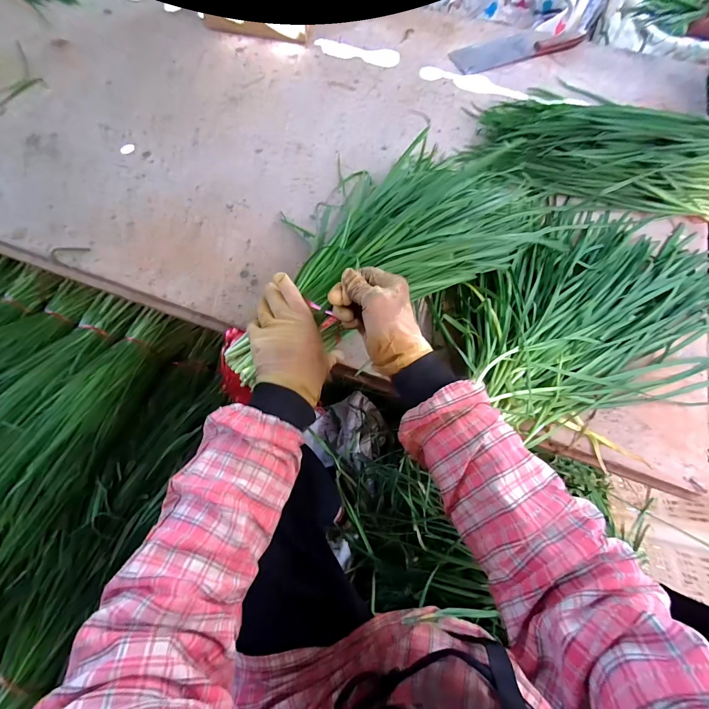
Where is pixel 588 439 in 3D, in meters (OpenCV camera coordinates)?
(0.305, 0.111, 0.427)

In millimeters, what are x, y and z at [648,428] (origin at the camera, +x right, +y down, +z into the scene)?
(390, 98, 435)

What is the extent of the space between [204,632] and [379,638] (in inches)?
9.10

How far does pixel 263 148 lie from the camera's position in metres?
0.597

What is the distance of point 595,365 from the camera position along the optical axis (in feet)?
1.409

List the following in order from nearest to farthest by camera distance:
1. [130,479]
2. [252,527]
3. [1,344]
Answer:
[252,527], [130,479], [1,344]

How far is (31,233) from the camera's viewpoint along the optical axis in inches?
20.18

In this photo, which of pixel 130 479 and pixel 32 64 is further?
pixel 32 64

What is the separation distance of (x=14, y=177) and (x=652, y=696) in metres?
0.953

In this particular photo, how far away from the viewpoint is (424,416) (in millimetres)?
285

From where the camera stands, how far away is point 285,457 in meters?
0.304

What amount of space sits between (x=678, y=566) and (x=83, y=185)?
3.967ft

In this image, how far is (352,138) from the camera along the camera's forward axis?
0.615 metres

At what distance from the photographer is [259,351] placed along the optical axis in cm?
36.3

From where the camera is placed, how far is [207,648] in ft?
0.757

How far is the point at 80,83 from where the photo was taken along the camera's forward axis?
0.637m

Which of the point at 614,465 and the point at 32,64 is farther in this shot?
the point at 32,64

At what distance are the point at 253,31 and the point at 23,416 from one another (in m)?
0.879

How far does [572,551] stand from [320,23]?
3.407 ft

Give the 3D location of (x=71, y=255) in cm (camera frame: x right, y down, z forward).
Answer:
(-43.3, -15.2, 50.1)

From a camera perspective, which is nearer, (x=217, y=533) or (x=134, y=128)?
(x=217, y=533)

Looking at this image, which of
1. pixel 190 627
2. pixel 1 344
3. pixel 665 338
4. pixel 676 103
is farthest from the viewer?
pixel 676 103

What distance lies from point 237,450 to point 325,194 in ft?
1.488
